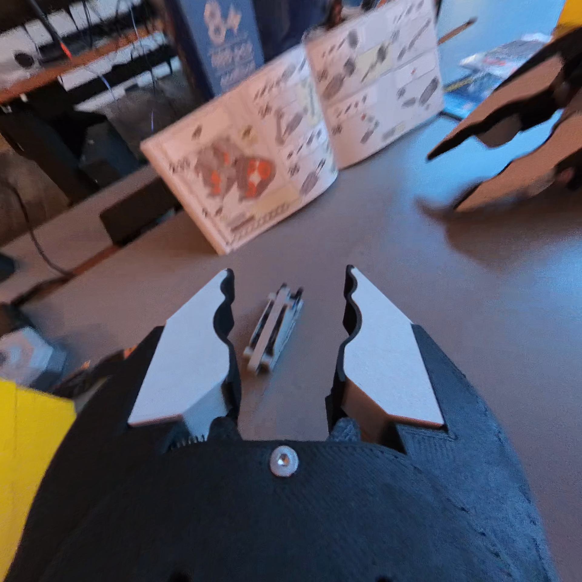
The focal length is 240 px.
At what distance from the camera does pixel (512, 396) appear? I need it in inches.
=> 6.1 inches
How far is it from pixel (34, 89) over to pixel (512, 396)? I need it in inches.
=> 65.9 inches
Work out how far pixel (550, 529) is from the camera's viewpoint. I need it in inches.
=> 4.9 inches
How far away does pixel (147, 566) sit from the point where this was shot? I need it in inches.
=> 1.5 inches
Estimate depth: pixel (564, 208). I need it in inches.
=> 8.7 inches
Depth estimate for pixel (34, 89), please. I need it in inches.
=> 38.4 inches
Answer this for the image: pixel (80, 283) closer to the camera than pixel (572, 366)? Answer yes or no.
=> no
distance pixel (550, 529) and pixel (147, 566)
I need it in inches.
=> 7.5 inches
